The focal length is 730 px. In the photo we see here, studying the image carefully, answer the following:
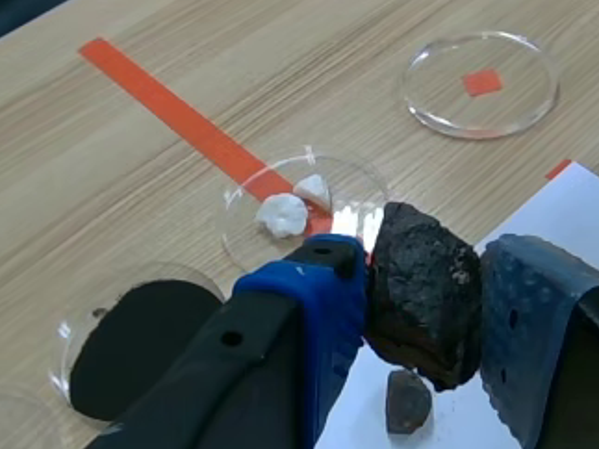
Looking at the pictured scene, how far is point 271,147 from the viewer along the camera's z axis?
1.368 feet

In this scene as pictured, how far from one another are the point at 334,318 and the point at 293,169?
0.913 feet

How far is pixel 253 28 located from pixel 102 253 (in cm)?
19.3

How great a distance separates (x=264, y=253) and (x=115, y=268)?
0.08 m

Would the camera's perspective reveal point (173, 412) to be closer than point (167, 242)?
Yes

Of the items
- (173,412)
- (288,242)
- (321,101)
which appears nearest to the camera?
(173,412)

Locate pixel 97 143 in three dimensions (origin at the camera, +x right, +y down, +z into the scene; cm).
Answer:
(-11.9, -4.7, 44.3)

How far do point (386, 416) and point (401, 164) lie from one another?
15.0 centimetres

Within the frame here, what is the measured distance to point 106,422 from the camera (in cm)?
32.3

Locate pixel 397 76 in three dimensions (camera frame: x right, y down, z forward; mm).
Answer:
(59, -88, 439)

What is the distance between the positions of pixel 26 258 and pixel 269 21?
0.727 feet

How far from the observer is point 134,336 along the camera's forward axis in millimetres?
345

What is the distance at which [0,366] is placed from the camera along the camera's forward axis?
35.2 cm

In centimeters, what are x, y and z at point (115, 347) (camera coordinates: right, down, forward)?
(-8.5, 5.8, 34.3)

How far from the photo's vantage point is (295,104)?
0.44m

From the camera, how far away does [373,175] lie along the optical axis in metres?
0.39

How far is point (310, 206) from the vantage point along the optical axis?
380 mm

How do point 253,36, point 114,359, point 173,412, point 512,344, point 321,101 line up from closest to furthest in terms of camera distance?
point 173,412
point 512,344
point 114,359
point 321,101
point 253,36

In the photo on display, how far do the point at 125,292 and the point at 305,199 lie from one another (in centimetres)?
10.2

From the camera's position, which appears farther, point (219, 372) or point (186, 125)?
point (186, 125)

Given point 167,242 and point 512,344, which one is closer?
point 512,344

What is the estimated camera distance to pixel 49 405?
33.4cm

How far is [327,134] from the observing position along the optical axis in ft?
1.37
